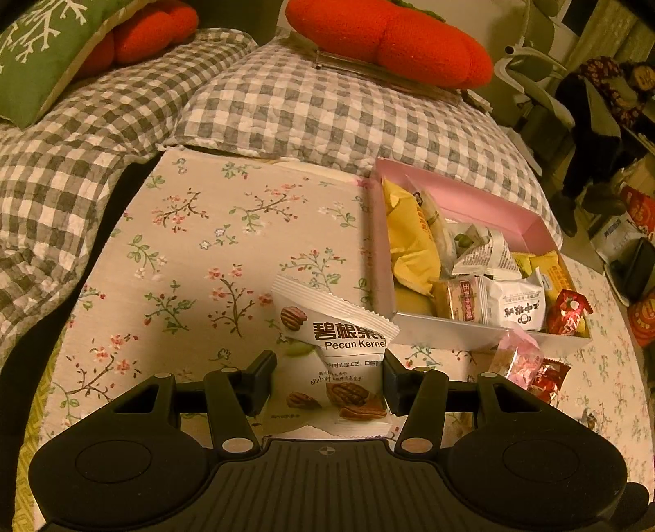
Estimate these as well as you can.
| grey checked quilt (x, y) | <286, 102> |
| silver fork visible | no |
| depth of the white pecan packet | 13 centimeters |
